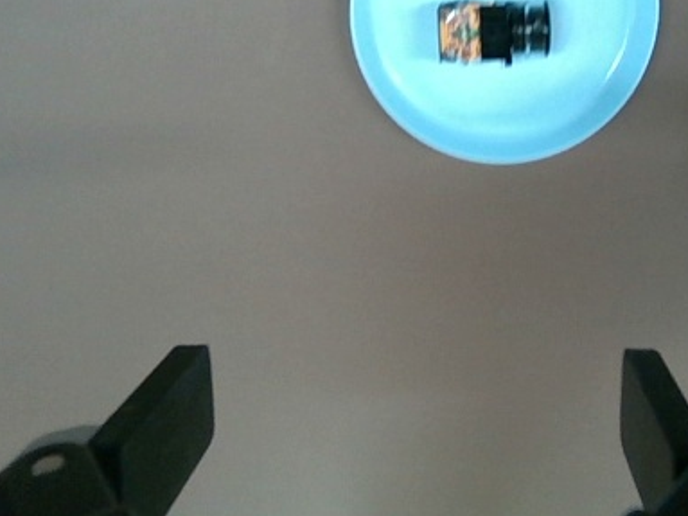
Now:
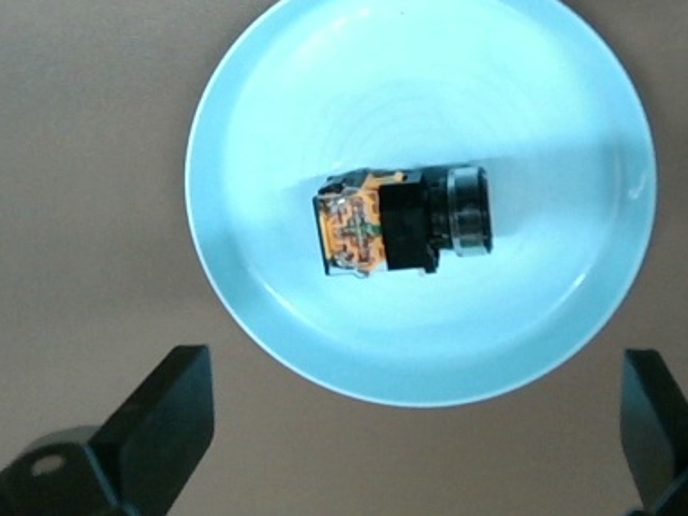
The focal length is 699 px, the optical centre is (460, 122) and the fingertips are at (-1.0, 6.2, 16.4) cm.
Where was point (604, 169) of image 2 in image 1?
[625, 10]
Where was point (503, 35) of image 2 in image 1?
out of view
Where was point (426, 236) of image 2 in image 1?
[509, 41]
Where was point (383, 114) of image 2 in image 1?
out of view
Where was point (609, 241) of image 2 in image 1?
[623, 60]
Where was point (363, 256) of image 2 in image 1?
[465, 51]
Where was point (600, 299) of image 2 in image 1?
[613, 99]
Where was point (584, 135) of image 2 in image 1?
out of view
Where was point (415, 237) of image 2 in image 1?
[502, 39]
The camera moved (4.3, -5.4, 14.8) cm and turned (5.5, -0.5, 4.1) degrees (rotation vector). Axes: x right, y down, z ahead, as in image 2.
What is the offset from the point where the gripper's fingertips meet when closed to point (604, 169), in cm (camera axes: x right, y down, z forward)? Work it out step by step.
Match in image 1: (625, 10)
Lens distortion: small
Without the rotation = (625, 10) rotated by (-5.5, 0.5, -4.1) degrees = (624, 66)
Shift in y = 66 − 169 = -103 px
Pixels from centre = 66 − 122 = -56 px
Depth = (focal length × move down − pixels from centre × move ahead) / shift = (699 × (-5.4) − (-56) × 14.8) / (-103) = (-3774.6 − (-828.8)) / (-103) = -2945.8 / (-103) = 28.6 cm
Right of the camera = (x − centre x) × depth / focal length = (604 − 460) × 28.6 / 699 = 5.9 cm
Down from the camera = (y − centre y) × depth / focal length = (169 − 122) × 28.6 / 699 = 1.9 cm
From the fingertips = (right, down, depth) − fingertips = (5.9, 1.9, 28.6) − (-1.0, 6.2, 16.4) = (6.9, -4.3, 12.2) cm
Between the fingers? no
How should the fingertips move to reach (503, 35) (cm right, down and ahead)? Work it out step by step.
Match in image 1: out of view, so can't triangulate
Estimated depth ≈ 27.5 cm
Right of the camera = (x − centre x) × depth / focal length = (503 − 460) × 27.5 / 699 = 1.7 cm
Down from the camera = (y − centre y) × depth / focal length = (35 − 122) × 27.5 / 699 = -3.4 cm
From the fingertips = (right, down, depth) − fingertips = (1.7, -3.4, 27.5) − (-1.0, 6.2, 16.4) = (2.7, -9.6, 11.1) cm
Between the fingers? no
